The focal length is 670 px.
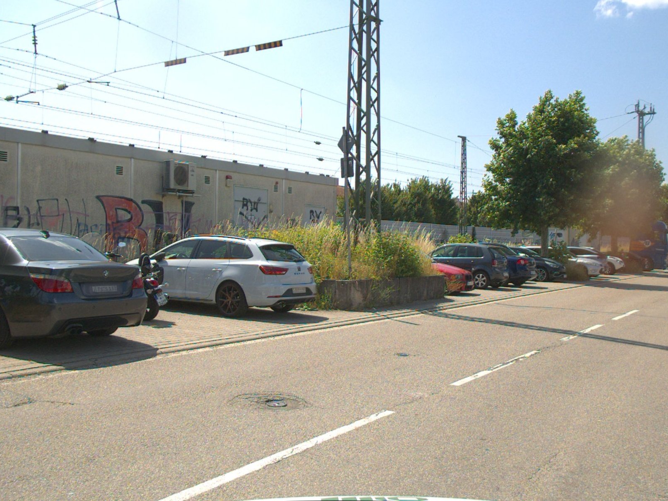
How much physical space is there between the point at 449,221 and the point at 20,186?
6594cm

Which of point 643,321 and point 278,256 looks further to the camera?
point 643,321

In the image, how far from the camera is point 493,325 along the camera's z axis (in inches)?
521

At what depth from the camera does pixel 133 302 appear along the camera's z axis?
859 cm

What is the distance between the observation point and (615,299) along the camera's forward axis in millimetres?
20818

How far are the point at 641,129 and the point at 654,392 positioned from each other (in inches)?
2422

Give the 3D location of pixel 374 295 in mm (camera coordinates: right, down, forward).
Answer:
(894, 942, 14768)

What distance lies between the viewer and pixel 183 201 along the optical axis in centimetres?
1887

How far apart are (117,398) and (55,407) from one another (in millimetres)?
566

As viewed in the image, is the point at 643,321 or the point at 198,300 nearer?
the point at 198,300

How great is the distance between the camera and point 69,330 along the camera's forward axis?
798 centimetres

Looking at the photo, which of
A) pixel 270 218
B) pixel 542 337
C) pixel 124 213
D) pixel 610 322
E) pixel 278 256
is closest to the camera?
pixel 542 337

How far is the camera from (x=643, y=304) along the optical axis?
62.7ft

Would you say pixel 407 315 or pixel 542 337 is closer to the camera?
pixel 542 337

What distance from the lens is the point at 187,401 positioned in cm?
649

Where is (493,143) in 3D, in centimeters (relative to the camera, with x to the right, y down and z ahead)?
(790, -506, 3332)

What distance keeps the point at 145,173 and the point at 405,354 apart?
10729 millimetres

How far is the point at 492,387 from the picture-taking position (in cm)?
742

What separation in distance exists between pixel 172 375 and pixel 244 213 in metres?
13.7

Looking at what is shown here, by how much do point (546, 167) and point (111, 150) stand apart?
2152 cm

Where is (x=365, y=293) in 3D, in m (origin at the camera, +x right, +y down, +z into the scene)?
(0.69, 0.88, 14.60)

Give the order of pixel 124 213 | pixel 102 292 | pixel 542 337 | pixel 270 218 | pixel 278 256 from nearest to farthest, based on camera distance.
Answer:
pixel 102 292 → pixel 542 337 → pixel 278 256 → pixel 124 213 → pixel 270 218

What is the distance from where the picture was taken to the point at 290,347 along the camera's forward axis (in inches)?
386
